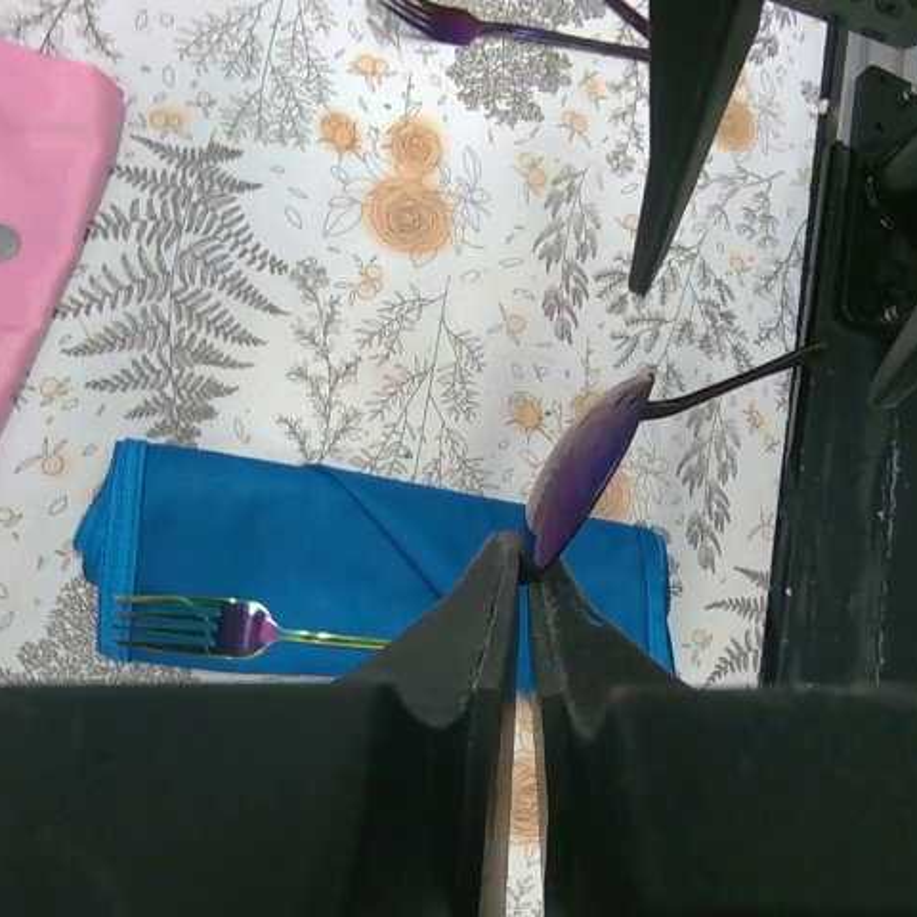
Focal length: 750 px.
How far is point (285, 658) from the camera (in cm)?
31.0
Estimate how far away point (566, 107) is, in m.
0.429
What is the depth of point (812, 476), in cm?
42.9
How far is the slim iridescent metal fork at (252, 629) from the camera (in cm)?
28.9
